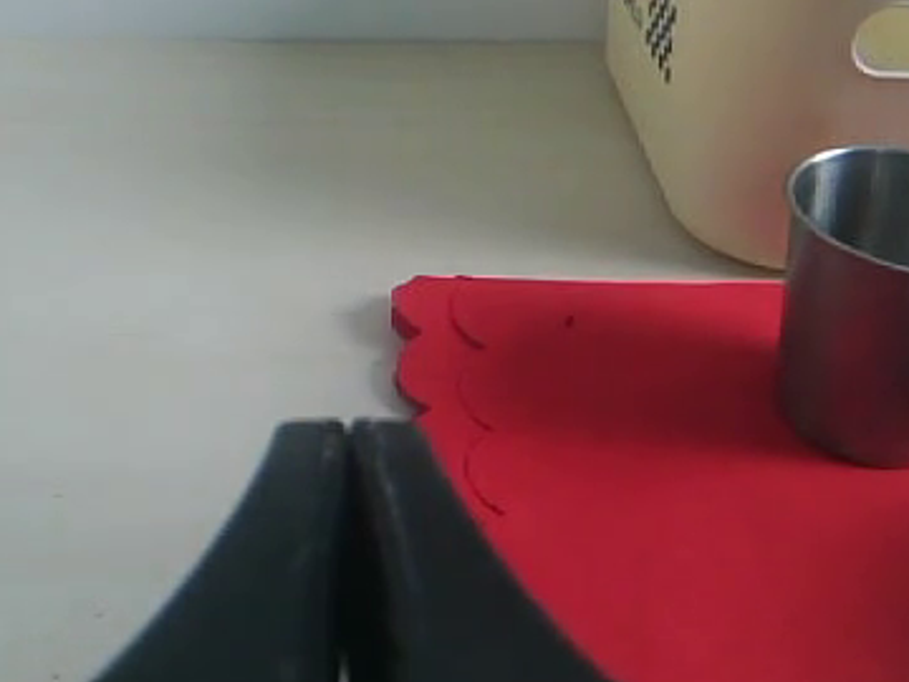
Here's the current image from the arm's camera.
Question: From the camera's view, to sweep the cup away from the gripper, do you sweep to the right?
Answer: Yes.

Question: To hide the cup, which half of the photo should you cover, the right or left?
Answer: Right.

